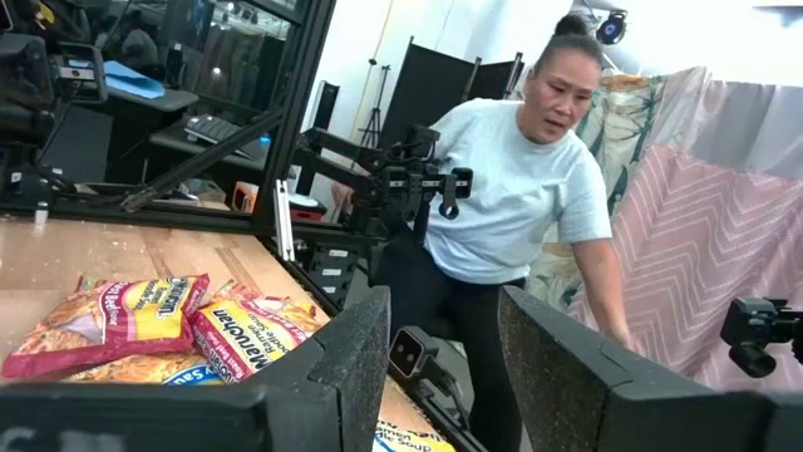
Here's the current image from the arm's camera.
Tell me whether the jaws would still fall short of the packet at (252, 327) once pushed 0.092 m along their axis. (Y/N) Y.
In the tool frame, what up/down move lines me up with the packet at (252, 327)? Down 0.154 m.
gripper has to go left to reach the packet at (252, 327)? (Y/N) Y.
